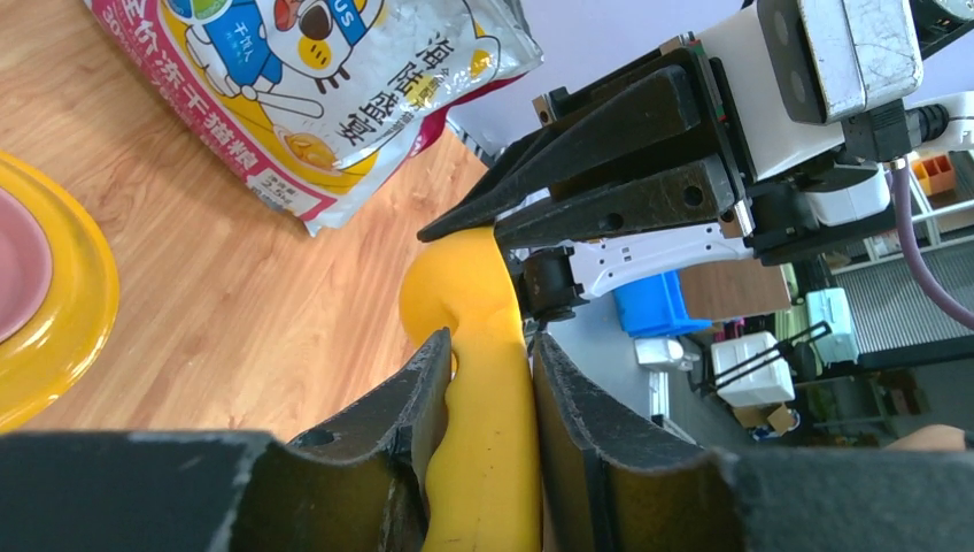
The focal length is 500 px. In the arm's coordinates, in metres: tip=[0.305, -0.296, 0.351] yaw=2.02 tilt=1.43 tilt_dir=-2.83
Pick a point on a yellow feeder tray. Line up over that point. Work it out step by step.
Yellow feeder tray: at (48, 353)
Going straight down, the gripper lands at: (491, 338)
Gap right in the image ≈ -0.087 m
Gap up in the image ≈ 0.047 m, ignoring height (the point only appears below the landing spot because of the viewpoint)
Image right, in the arm's axes = (cos(yaw), sin(yaw)) = (cos(2.02), sin(2.02)) = (-0.434, 0.901)
Image up, in the arm's axes = (-sin(yaw), cos(yaw)) = (-0.901, -0.434)
Move = gap right × image right + gap up × image up = -0.087 × (-0.434, 0.901) + 0.047 × (-0.901, -0.434) = (-0.005, -0.099) m
Goal = tip + move = (0.305, -0.296) + (-0.005, -0.099) = (0.300, -0.395) m
Distance to move = √((-0.005)² + (-0.099)²) = 0.099 m
Lined up to begin with (within 0.02 m)? 0.099 ≥ 0.02, so no
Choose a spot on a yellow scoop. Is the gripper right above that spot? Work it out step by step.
Yellow scoop: at (457, 296)
Going straight down, the gripper lands at: (491, 338)
Gap right in the image ≈ -0.002 m
Gap up in the image ≈ 0.019 m
Image right, in the arm's axes = (cos(yaw), sin(yaw)) = (cos(2.02), sin(2.02)) = (-0.434, 0.901)
Image up, in the arm's axes = (-sin(yaw), cos(yaw)) = (-0.901, -0.434)
Move = gap right × image right + gap up × image up = -0.002 × (-0.434, 0.901) + 0.019 × (-0.901, -0.434) = (-0.016, -0.010) m
Goal = tip + move = (0.305, -0.296) + (-0.016, -0.010) = (0.289, -0.306) m
Distance to move = √((-0.016)² + (-0.010)²) = 0.019 m
Lined up (within 0.02 m)? 0.019 < 0.02, so yes
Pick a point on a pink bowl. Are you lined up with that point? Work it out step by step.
Pink bowl: at (25, 247)
Going straight down, the gripper lands at: (491, 338)
Gap right in the image ≈ -0.120 m
Gap up in the image ≈ 0.104 m
Image right, in the arm's axes = (cos(yaw), sin(yaw)) = (cos(2.02), sin(2.02)) = (-0.434, 0.901)
Image up, in the arm's axes = (-sin(yaw), cos(yaw)) = (-0.901, -0.434)
Move = gap right × image right + gap up × image up = -0.120 × (-0.434, 0.901) + 0.104 × (-0.901, -0.434) = (-0.042, -0.153) m
Goal = tip + move = (0.305, -0.296) + (-0.042, -0.153) = (0.263, -0.449) m
Distance to move = √((-0.042)² + (-0.153)²) = 0.159 m
Lined up (within 0.02 m)? 0.159 ≥ 0.02, so no
